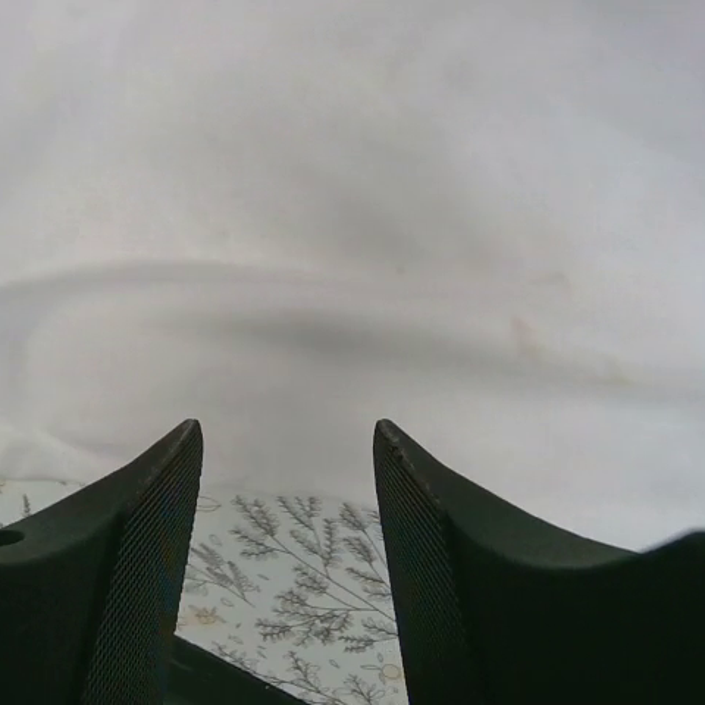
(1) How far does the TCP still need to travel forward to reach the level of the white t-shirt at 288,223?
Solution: 3.9 inches
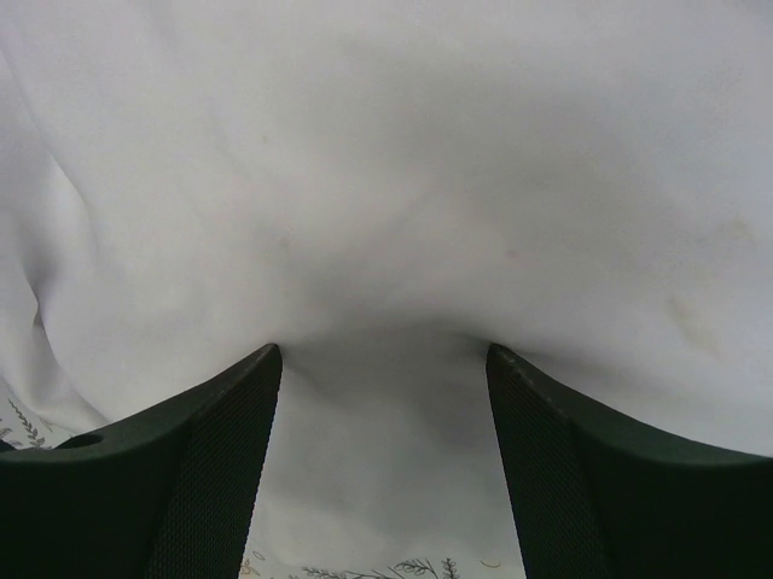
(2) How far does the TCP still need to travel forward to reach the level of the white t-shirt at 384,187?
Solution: 1.5 inches
